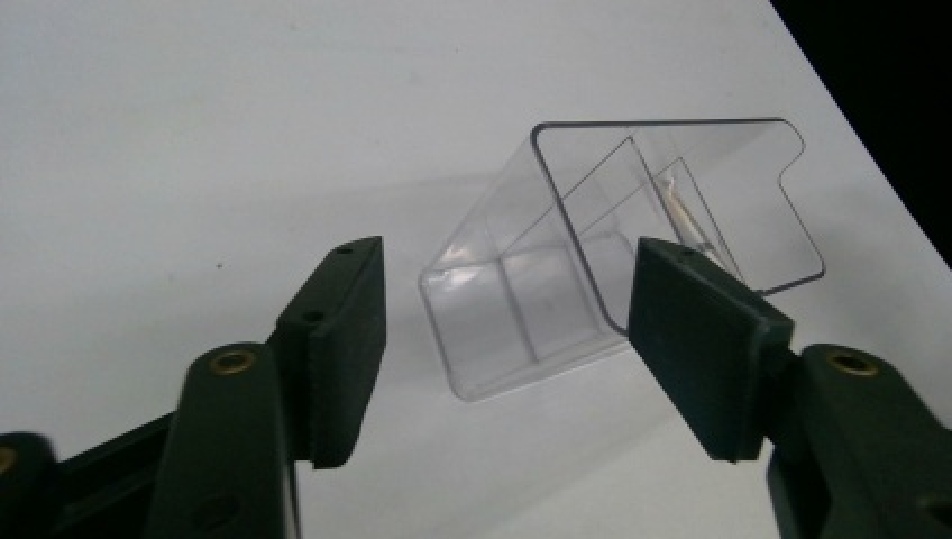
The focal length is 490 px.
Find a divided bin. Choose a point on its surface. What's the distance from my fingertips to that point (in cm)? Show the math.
Where the fingertips would meet: pixel (517, 302), depth ≈ 11.4 cm
Divided bin: pixel (602, 185), depth ≈ 18.1 cm
Forward = object depth − fingertip depth = 18.1 − 11.4 = 6.7 cm
Right of the fingertips ≈ 3.7 cm
Down from the fingertips ≈ -3.9 cm
Straight-line distance = √(forward² + right² + down²) = √(6.7² + 3.7² + (-3.9)²) = 8.6 cm
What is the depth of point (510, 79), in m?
0.29
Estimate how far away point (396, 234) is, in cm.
21.9
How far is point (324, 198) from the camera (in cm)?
21.2
